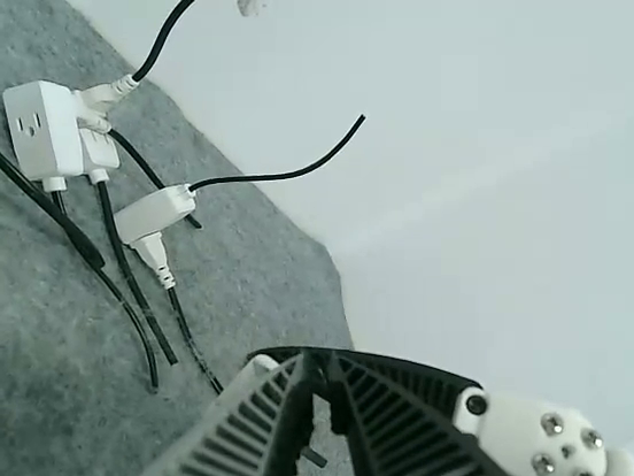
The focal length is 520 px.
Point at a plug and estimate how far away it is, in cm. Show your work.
Position in the image: (39, 108)
Edge pixels: (35, 82), (57, 190)
Size in the image = √((57 − 35)² + (190 − 82)²) = 110 px
Physical size ≈ 5.6 cm
Depth = focal length × physical size / size in the image = 520 × 5.6 / 110 = 26.5 cm
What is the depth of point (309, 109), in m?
0.567
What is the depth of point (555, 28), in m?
0.583
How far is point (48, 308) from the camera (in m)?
0.261
